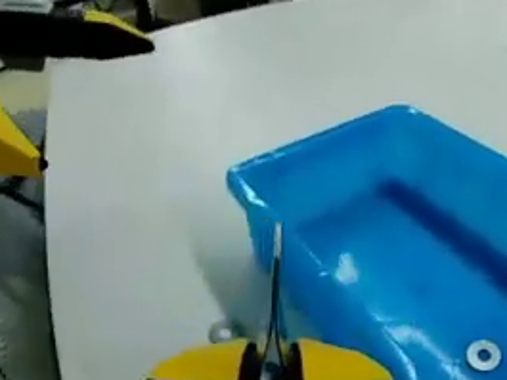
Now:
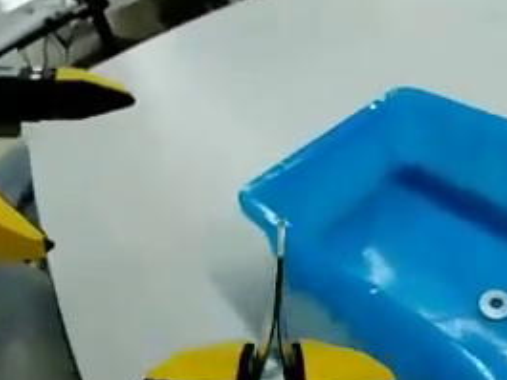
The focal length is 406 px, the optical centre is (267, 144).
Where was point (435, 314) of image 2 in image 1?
[386, 318]
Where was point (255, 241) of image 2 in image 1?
[236, 220]
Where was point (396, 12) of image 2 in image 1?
[424, 39]
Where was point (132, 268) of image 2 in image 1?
[122, 225]
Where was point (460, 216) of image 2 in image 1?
[433, 235]
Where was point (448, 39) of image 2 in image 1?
[466, 72]
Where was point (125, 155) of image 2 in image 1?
[138, 124]
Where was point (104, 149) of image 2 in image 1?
[119, 116]
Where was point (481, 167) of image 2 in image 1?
[461, 191]
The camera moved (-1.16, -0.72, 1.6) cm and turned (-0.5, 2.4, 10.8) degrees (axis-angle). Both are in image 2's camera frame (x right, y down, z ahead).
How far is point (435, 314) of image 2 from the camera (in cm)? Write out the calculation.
In image 1: (386, 318)
Lens distortion: too large to triangulate
Depth by eye ≈ 15.6 cm
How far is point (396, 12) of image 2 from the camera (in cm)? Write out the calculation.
In image 1: (424, 39)
Lens distortion: too large to triangulate
Depth by eye ≈ 50.8 cm
